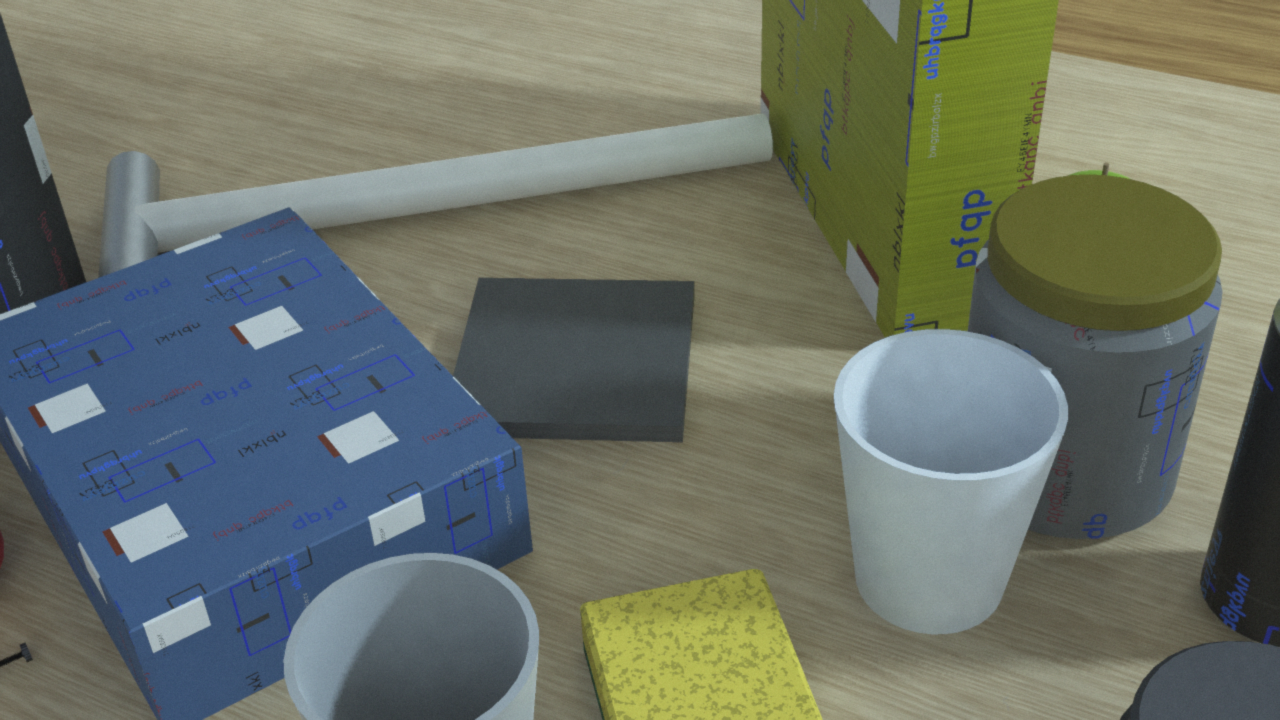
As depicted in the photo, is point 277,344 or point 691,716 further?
point 277,344

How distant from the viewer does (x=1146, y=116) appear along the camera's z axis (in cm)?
85.5

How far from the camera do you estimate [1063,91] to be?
0.879m

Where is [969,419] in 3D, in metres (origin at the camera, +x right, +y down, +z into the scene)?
(0.123, 0.022, 0.588)

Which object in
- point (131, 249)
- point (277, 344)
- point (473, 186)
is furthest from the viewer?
point (473, 186)

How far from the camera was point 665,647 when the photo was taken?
54.7 centimetres

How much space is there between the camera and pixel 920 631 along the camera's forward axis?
0.579 meters

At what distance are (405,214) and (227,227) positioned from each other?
3.45 inches

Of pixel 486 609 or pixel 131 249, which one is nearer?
pixel 486 609

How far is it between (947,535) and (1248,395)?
21.5 centimetres

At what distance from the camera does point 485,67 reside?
92.4cm

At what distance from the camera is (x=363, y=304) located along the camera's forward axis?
2.144ft

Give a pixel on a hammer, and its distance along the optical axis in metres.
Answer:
(413, 186), 0.788 metres

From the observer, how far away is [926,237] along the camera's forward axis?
0.670 metres

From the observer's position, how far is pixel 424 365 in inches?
24.45

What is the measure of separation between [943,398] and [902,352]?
0.027m

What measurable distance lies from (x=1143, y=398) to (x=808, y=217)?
263 mm

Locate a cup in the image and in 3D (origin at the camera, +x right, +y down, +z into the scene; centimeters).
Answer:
(945, 423), at (11.5, 2.4, 59.2)

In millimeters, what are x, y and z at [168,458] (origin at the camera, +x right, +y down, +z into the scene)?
(-175, 36, 584)
